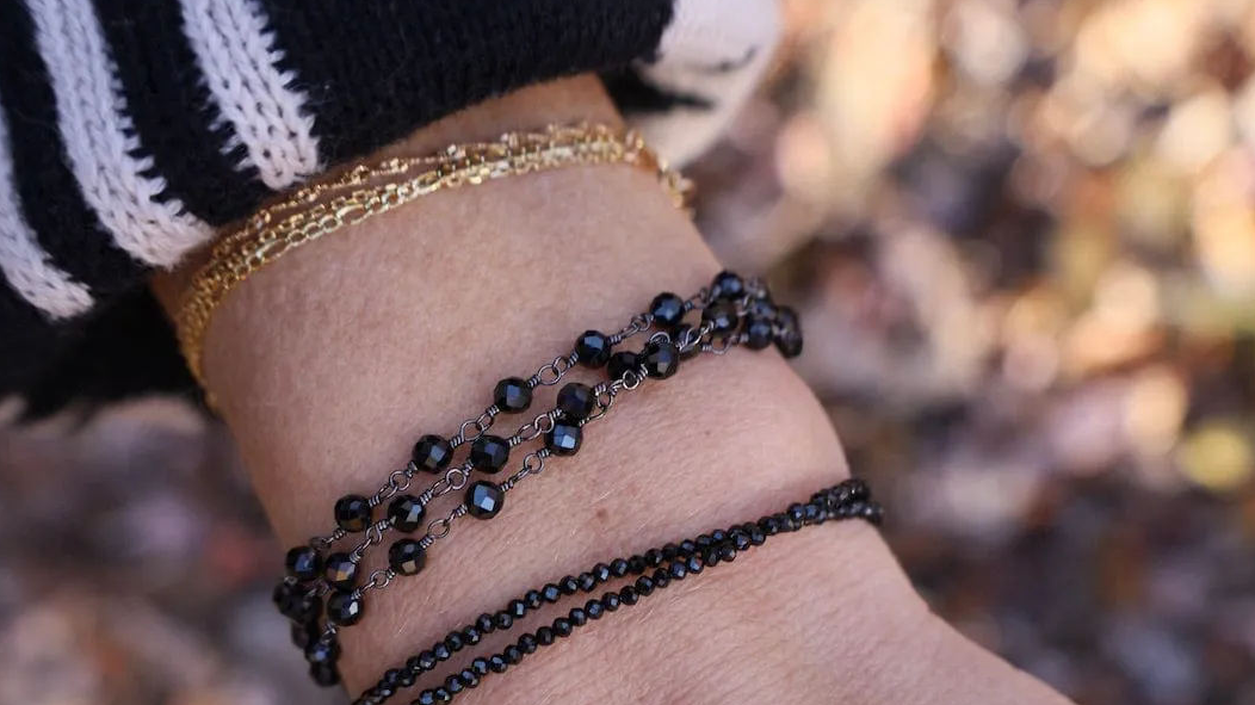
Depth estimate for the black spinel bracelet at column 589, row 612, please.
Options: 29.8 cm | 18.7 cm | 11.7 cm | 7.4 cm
18.7 cm

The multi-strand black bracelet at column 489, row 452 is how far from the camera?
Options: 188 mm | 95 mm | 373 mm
188 mm

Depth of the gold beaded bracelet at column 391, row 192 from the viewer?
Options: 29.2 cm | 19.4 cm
19.4 cm

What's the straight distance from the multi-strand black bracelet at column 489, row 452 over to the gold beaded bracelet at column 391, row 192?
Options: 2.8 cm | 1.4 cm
2.8 cm

